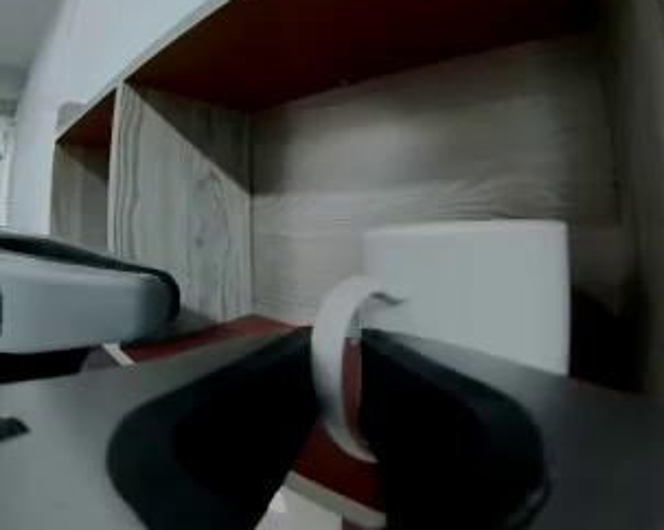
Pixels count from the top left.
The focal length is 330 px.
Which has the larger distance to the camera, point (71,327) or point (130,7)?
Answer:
Point (130,7).
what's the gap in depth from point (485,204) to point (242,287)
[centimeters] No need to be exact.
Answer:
13 cm.
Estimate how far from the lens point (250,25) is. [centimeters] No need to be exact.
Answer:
14 cm.
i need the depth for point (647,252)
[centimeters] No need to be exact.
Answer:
10 cm.
